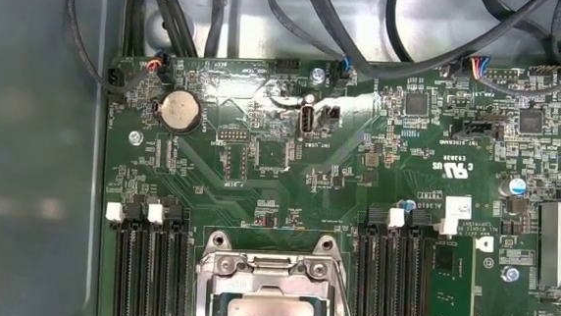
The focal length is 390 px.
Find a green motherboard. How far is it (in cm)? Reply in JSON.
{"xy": [277, 155], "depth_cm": 20.3}
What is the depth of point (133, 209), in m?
0.19
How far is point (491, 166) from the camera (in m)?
0.20
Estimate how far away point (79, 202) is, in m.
0.19
